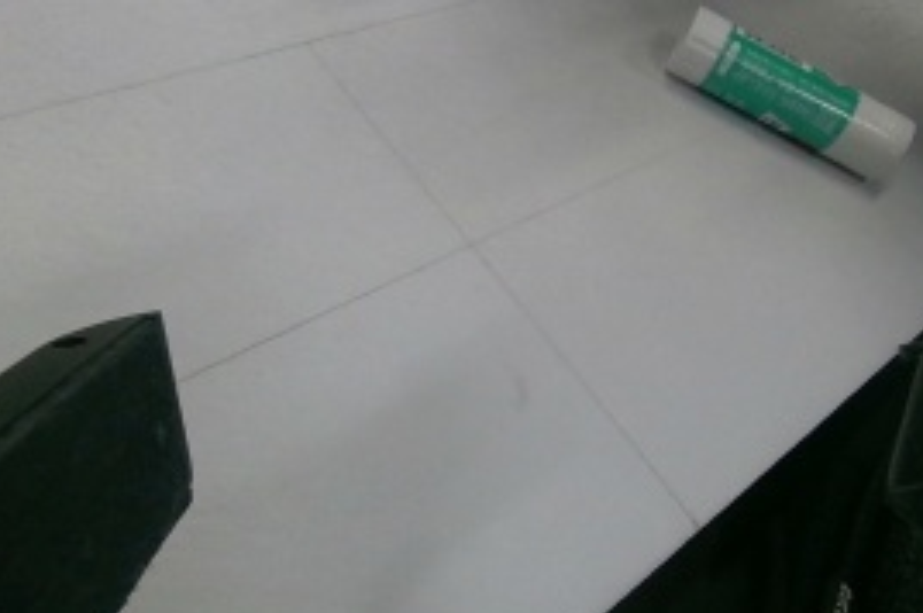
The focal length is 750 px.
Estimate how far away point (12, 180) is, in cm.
19.1
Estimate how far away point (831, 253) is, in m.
0.28
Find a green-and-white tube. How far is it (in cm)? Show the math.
Position in the image: (724, 60)
Endpoints: (685, 38), (899, 155)
Apparent size = √((899 - 685)² + (155 - 38)²) = 244 px
Real size ≈ 9.5 cm
Depth = focal length × real size / apparent size = 750 × 9.5 / 244 = 29.2 cm
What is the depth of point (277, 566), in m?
0.17
